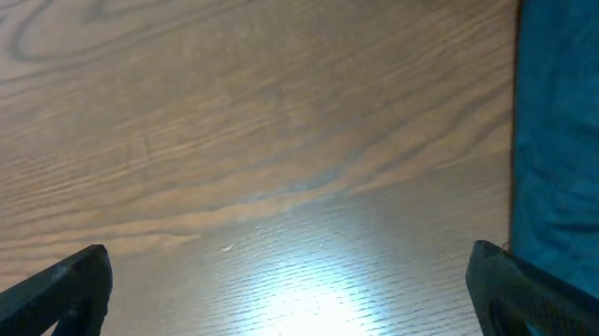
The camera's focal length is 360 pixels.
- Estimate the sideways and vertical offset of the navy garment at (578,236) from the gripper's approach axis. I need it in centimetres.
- 21.2 centimetres right and 10.1 centimetres down
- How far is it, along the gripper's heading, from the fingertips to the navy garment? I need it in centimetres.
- 13.9 centimetres
